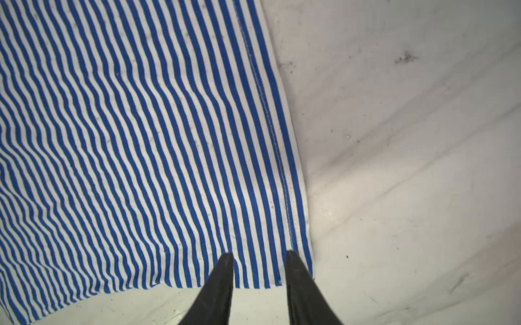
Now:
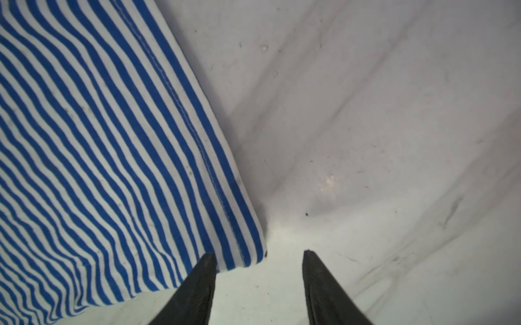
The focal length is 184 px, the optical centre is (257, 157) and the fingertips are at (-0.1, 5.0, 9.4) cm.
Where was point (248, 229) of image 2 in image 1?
[305, 258]
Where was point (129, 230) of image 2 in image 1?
[210, 235]
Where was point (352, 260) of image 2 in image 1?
[373, 301]
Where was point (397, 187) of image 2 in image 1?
[421, 254]
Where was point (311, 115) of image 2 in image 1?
[369, 188]
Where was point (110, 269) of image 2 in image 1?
[187, 261]
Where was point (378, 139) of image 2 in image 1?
[414, 216]
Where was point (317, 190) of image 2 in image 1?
[360, 241]
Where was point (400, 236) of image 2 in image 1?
[415, 291]
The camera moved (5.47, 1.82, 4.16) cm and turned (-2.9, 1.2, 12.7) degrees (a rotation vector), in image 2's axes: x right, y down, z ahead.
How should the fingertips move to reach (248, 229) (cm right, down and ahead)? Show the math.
Same point in image 1: (305, 258)
Lens distortion: small
Without the rotation = (305, 258) rotated by (2.9, -1.2, -12.7) degrees = (319, 234)
Disparity in x = 319 - 248 = 71 px
Pixels from centre = 319 - 257 = 62 px
Depth = (focal length * move right - pixels from centre * move ahead) / disparity = (184 * 5.47 - 62 * 4.16) / 71 = (1006.48 - 257.92) / 71 = 748.56 / 71 = 10.5 cm
Right of the camera: about -0.5 cm
Down from the camera: about 3.9 cm
From the fingertips = (right, down, depth) - fingertips = (-0.5, 3.9, 10.5) - (-0.1, 5.0, 9.4) = (-0.4, -1.1, 1.1) cm
Would closing now pinch that exact spot? no
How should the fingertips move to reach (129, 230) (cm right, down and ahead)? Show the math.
Same point in image 1: (210, 235)
Lens distortion: small
Without the rotation = (210, 235) rotated by (2.9, -1.2, -12.7) degrees = (224, 233)
Disparity in x = 224 - 129 = 95 px
Pixels from centre = 224 - 257 = -33 px
Depth = (focal length * move right - pixels from centre * move ahead) / disparity = (184 * 5.47 - (-33) * 4.16) / 95 = (1006.48 - (-137.28)) / 95 = 1143.76 / 95 = 12.0 cm
Right of the camera: about -8.3 cm
Down from the camera: about 4.5 cm
From the fingertips = (right, down, depth) - fingertips = (-8.3, 4.5, 12.0) - (-0.1, 5.0, 9.4) = (-8.2, -0.5, 2.6) cm
Would closing now pinch that exact spot? no
